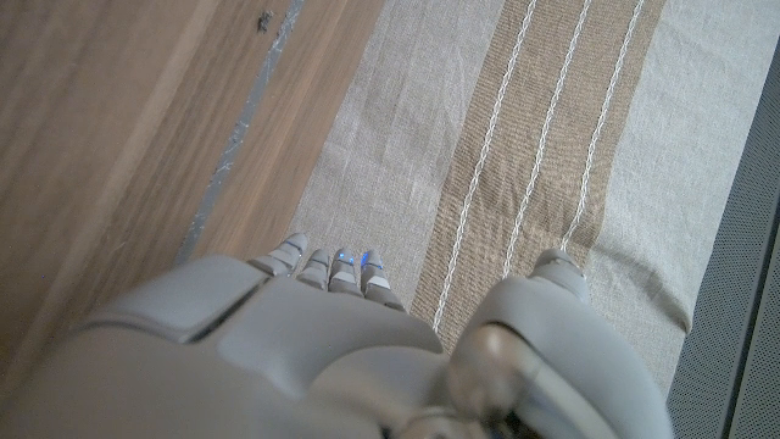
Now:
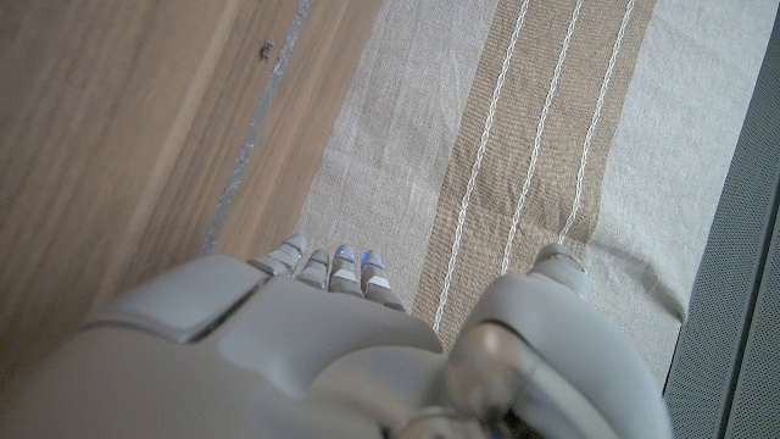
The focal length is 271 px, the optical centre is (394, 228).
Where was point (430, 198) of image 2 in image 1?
[432, 196]
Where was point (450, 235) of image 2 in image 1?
[451, 235]
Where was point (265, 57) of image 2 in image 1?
[263, 29]
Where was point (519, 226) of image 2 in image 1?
[522, 228]
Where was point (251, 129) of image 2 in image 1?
[246, 107]
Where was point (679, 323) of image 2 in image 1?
[683, 333]
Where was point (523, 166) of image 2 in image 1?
[527, 167]
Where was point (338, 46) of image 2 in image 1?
[341, 34]
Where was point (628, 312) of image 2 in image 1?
[631, 320]
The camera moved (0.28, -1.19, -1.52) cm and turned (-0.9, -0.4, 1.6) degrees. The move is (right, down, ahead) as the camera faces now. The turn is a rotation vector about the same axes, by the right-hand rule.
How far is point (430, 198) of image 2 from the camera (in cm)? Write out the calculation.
In image 1: (432, 196)
Lens distortion: small
Without the rotation = (432, 196) rotated by (0.9, 0.4, -1.6) degrees = (433, 191)
Disparity in y = 191 - 198 = -7 px, too small to triangulate
Depth by eye ~ 52.7 cm
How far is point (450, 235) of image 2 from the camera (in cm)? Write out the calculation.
In image 1: (451, 235)
Lens distortion: small
Without the rotation = (451, 235) rotated by (0.9, 0.4, -1.6) degrees = (453, 229)
Disparity in y = 229 - 235 = -6 px, too small to triangulate
Depth by eye ~ 53.0 cm
